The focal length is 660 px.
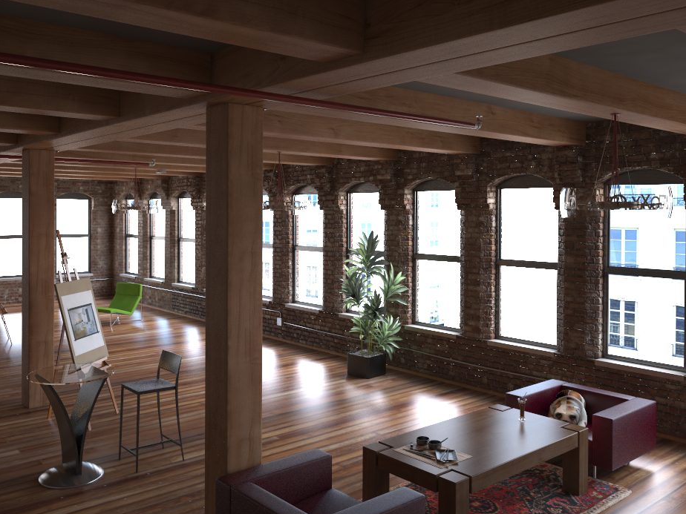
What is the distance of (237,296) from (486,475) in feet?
7.01

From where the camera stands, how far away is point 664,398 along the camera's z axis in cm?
706

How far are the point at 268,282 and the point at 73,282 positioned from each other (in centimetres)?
552

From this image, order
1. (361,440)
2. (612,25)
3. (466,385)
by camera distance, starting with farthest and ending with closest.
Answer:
(466,385) → (361,440) → (612,25)

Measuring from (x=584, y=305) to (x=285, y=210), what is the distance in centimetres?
369

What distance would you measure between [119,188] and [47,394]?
1235 centimetres

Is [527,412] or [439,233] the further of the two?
[439,233]

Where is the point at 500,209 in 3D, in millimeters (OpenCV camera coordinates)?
(2072, -627, 8664)

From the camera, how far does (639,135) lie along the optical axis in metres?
7.04

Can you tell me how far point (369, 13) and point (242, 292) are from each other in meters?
2.15

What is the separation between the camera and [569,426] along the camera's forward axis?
566 centimetres

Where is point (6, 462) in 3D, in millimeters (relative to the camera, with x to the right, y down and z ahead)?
(-3136, 1911, 6192)

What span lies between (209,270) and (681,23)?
3.21 metres

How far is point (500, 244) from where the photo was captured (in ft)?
28.5

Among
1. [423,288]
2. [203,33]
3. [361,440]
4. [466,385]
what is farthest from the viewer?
[423,288]

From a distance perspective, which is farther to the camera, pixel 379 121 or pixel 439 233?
pixel 439 233

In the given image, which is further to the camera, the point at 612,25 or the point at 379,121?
the point at 379,121

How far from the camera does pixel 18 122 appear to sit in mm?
6179

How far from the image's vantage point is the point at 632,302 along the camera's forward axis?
24.4 feet

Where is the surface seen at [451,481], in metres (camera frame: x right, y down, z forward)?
(0.72, 1.50, 4.50)

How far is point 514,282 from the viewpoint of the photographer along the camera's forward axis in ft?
28.0

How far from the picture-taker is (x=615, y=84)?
15.9ft

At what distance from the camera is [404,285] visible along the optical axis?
9.82 m
